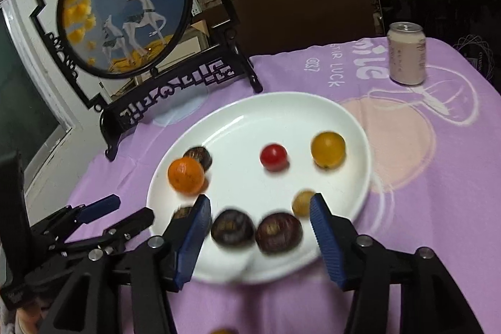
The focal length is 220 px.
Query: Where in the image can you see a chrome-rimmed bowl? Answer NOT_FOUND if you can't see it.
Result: NOT_FOUND
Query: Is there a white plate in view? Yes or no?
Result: yes
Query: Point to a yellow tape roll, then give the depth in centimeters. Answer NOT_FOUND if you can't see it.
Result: NOT_FOUND
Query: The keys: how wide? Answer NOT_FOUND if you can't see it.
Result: NOT_FOUND
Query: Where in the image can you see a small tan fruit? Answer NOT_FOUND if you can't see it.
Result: (303, 203)
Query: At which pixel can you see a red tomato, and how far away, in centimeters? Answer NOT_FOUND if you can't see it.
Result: (274, 155), 23.5 cm
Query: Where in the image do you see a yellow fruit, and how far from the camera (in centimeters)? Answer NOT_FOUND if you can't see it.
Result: (327, 149), 20.7 cm
